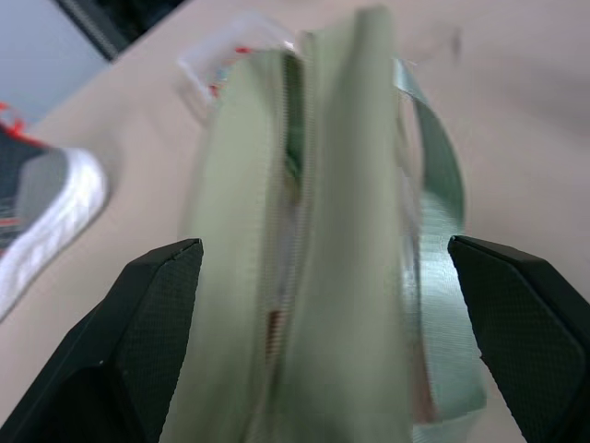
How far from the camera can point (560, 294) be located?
0.066 metres

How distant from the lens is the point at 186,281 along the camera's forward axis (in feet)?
0.298

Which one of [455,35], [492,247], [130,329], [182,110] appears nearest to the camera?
[130,329]

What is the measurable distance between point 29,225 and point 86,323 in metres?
0.366

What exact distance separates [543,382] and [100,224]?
1.341 feet

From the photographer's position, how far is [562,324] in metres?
0.061

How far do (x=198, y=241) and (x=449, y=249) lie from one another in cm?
7.1

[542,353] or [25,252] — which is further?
[25,252]

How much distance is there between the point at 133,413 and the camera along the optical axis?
0.061 metres

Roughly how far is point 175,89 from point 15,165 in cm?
19.8

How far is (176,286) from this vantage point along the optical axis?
83 mm

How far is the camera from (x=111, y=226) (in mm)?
379

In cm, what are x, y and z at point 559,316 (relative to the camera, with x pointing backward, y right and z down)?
(-6.2, 4.6, 1.6)

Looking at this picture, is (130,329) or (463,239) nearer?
(130,329)

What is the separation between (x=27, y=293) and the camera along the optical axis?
374 millimetres

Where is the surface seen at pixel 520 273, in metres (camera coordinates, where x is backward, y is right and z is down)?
(-0.073, 0.046, 0.010)

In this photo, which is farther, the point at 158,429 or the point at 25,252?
the point at 25,252

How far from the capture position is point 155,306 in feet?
0.230

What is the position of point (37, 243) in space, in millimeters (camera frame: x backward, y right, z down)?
(-362, -259, 21)

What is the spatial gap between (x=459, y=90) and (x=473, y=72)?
0.024 m

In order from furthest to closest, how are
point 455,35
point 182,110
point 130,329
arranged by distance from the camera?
point 182,110 → point 455,35 → point 130,329

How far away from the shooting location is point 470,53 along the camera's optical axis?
1.073 feet

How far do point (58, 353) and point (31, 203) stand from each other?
1.191ft
